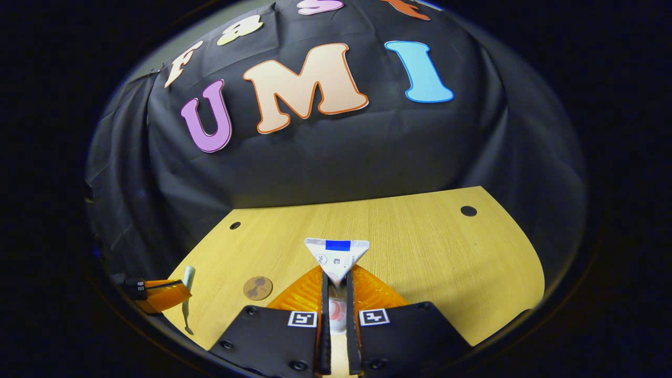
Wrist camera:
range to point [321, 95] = 41.9 centimetres
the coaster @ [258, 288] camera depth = 31.4 centimetres
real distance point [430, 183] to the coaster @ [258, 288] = 64.6 centimetres
